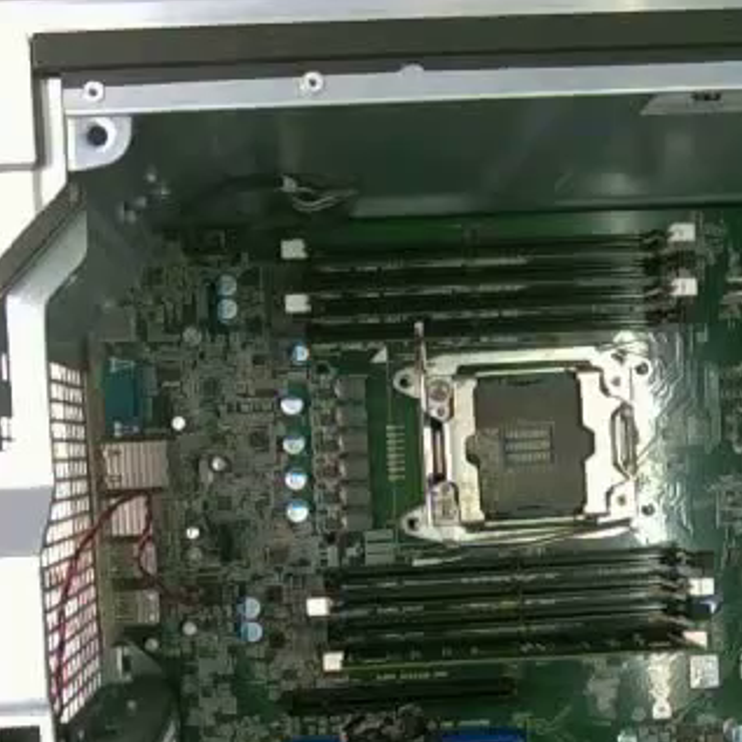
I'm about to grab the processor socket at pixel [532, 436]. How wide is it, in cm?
8.8 cm
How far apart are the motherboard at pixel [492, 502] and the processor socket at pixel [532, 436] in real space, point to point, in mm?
30 mm
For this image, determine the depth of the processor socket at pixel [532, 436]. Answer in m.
0.361 m
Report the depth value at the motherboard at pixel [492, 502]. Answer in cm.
36.2 cm
